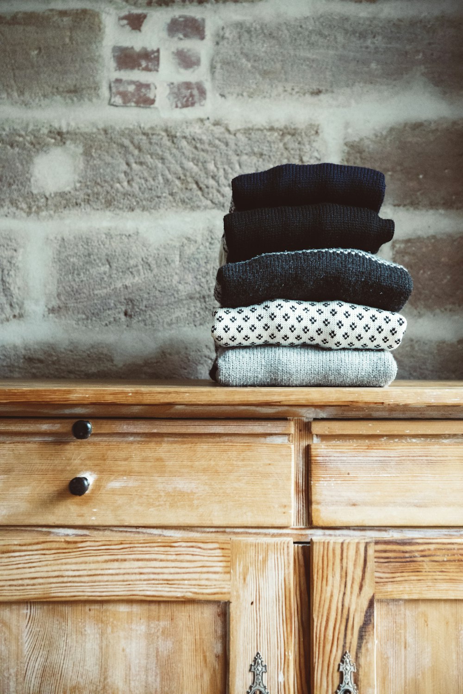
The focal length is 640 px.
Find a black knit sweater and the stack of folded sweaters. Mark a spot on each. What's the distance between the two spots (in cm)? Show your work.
Black knit sweater: at (314, 279), depth ≈ 100.7 cm
Stack of folded sweaters: at (308, 280), depth ≈ 100.8 cm
Difference in the image plane ≈ 1.0 cm
Depth difference = 100.8 − 100.7 = 0.1 cm
Total distance = √(difference in the image plane² + depth difference²) = √(1.0² + 0.1²) = 1.0 cm
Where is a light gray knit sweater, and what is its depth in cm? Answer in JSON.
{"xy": [303, 366], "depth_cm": 100.6}
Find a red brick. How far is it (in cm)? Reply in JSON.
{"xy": [135, 59], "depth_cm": 145.3}
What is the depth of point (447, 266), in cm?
146.3
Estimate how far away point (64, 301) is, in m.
1.479
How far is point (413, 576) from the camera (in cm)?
93.5
